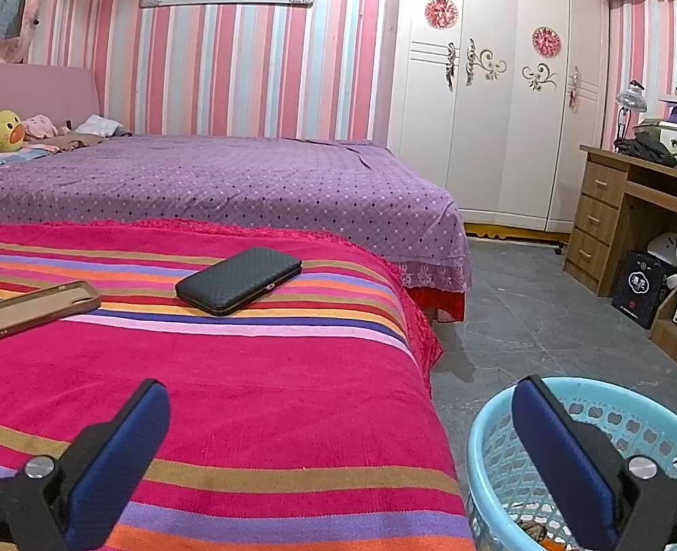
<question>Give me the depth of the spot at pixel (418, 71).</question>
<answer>227.0 cm</answer>
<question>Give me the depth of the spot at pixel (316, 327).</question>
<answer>41.6 cm</answer>
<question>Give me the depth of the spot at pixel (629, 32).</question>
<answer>200.1 cm</answer>
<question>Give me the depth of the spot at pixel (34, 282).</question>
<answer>42.9 cm</answer>
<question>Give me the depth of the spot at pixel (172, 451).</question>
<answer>24.6 cm</answer>
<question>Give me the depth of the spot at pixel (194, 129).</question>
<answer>289.8 cm</answer>
